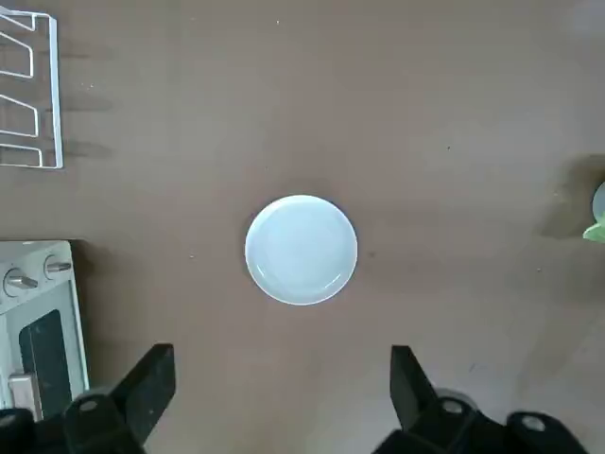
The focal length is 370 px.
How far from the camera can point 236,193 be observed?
60.7 cm

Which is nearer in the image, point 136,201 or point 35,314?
point 35,314

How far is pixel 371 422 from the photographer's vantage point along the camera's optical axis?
2.243 ft

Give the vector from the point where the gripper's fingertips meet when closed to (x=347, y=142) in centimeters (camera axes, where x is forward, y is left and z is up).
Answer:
(44.0, -7.8, 19.7)

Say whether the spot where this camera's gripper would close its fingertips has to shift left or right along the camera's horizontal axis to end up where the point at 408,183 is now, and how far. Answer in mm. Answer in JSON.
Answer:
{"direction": "right", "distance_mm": 182}

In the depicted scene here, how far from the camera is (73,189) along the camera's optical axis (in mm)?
602

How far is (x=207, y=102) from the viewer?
1.911 feet

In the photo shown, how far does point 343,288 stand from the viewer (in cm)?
63.8

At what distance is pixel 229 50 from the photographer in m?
0.570

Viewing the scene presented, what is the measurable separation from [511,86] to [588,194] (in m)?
0.228

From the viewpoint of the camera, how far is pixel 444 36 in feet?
1.871

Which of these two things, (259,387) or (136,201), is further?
(259,387)

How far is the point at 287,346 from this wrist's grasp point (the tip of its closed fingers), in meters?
0.522

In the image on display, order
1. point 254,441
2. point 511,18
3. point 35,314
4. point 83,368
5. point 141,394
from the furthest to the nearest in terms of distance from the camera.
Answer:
point 254,441, point 83,368, point 511,18, point 35,314, point 141,394

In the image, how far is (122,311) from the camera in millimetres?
639

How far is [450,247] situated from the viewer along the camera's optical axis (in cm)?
62.8

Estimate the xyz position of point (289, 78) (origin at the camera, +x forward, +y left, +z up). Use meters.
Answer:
(0.578, 0.023, 0.242)

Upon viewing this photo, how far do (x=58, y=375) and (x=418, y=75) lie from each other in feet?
2.398

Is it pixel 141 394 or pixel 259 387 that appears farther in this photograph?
pixel 259 387

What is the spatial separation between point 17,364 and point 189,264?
26.2 centimetres

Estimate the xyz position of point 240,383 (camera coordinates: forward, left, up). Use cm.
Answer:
(66.6, 11.6, -27.6)

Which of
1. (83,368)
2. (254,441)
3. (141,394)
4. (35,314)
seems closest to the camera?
(141,394)

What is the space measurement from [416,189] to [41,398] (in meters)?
0.642

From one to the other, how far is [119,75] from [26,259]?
0.308 meters

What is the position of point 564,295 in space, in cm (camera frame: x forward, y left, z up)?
(64.6, -46.4, -11.3)

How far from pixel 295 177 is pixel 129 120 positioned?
0.282 metres

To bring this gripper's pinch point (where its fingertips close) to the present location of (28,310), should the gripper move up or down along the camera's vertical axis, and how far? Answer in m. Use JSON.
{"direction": "down", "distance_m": 0.057}
